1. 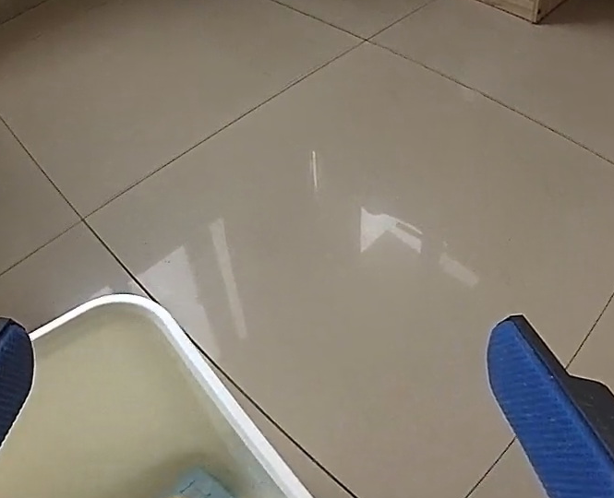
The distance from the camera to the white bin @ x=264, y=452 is 28.1 cm.
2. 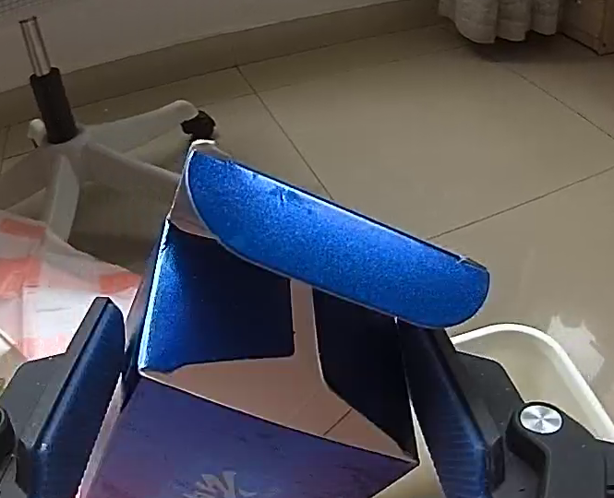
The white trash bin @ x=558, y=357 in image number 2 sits 36.3 cm from the camera.
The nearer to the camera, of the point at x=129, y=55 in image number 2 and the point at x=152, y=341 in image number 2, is the point at x=152, y=341 in image number 2.
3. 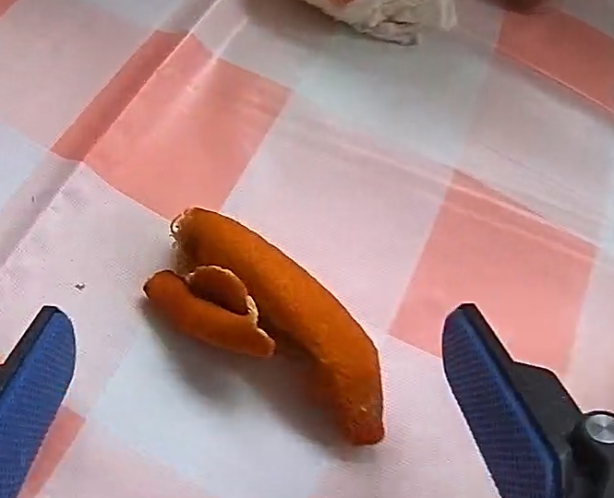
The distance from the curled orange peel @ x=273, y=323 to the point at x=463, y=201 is 7.4 cm.
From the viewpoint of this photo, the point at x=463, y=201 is 16.9 cm away.
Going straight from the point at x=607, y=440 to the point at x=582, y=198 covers 12.2 cm.
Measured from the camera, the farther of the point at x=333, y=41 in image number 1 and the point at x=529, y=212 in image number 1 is the point at x=333, y=41 in image number 1.
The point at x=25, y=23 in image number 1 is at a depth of 113.8 cm.
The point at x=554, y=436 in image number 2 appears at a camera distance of 7.7 cm.
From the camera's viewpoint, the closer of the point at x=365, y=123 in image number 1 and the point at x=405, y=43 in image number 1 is the point at x=365, y=123 in image number 1.
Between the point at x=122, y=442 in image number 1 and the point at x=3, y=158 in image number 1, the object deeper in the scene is the point at x=3, y=158 in image number 1.
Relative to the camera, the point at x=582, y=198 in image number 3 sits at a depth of 17.7 cm.
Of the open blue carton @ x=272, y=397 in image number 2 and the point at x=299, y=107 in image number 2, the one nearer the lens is the open blue carton @ x=272, y=397 in image number 2.
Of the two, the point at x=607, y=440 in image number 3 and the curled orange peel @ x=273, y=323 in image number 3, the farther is the curled orange peel @ x=273, y=323 in image number 3.
